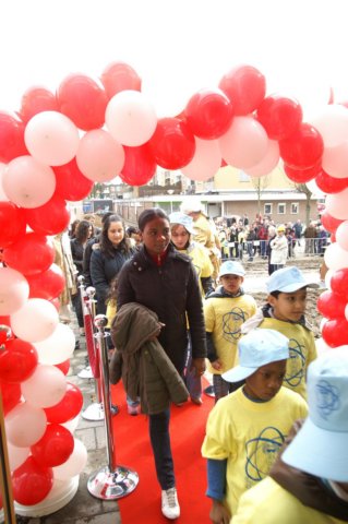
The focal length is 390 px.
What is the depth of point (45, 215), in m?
2.27
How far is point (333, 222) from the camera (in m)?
3.31
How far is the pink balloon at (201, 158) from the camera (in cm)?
234.4
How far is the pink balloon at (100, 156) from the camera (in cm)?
210.0
